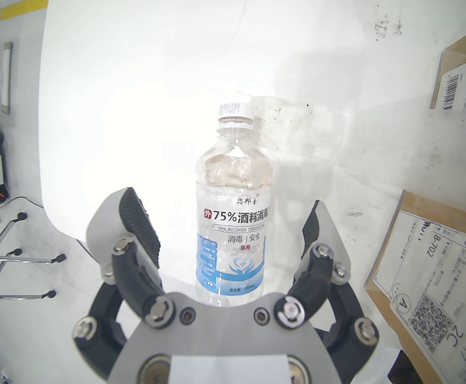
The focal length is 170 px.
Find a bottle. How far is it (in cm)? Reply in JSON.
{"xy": [233, 174], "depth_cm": 13.0}
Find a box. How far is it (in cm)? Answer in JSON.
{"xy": [410, 256], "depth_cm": 12.8}
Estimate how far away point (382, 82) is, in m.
0.138
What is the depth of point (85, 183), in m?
0.237
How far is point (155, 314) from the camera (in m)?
0.055
